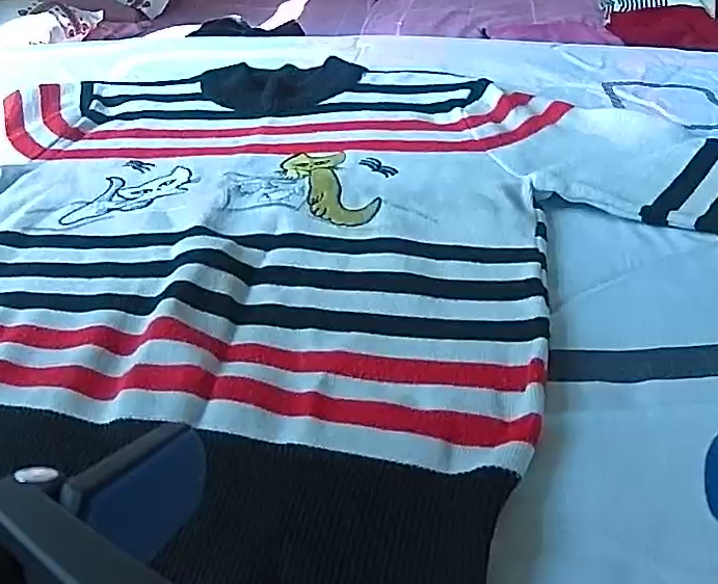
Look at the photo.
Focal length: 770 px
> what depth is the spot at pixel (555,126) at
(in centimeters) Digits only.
61.9
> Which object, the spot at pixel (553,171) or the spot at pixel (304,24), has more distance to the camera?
spot at pixel (304,24)
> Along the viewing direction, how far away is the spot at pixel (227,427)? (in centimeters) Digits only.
35.3
